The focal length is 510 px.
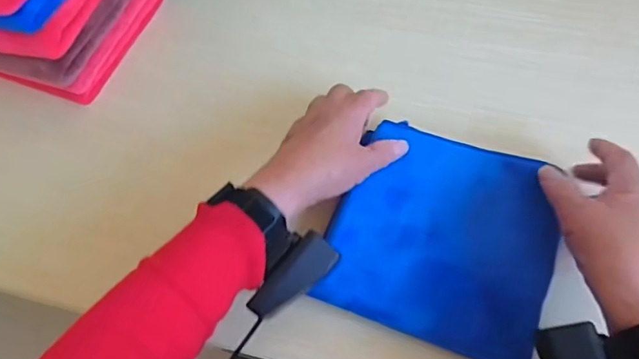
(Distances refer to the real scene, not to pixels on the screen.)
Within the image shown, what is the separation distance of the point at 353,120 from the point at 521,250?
0.162m

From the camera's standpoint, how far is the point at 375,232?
0.399m

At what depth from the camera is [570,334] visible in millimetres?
305

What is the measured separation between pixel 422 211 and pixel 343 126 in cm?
9.6

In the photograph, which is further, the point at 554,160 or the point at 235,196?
the point at 554,160

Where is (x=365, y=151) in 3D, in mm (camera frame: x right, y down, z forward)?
(36, -22, 394)

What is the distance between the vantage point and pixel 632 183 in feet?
1.179

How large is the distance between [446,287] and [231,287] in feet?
0.534

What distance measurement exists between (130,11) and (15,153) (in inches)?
7.68

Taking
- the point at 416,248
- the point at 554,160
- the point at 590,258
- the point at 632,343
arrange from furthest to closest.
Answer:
the point at 554,160 > the point at 416,248 > the point at 590,258 > the point at 632,343

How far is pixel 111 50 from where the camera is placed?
51.0cm

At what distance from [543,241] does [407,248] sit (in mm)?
103

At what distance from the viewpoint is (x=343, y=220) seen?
40.5cm

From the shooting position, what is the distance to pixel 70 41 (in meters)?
0.445

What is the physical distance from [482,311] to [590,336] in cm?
8.3

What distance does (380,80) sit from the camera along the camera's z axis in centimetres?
53.9

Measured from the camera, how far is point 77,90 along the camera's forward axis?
0.478 meters

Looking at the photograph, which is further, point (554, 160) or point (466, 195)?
point (554, 160)

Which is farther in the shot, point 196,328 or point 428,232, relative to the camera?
point 428,232

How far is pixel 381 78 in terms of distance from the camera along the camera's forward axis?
54.2 centimetres

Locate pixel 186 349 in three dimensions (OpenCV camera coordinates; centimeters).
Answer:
(-8.4, 10.7, 31.3)

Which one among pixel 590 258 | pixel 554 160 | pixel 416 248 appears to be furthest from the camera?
pixel 554 160

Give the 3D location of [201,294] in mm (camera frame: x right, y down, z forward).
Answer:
(-76, 74, 320)
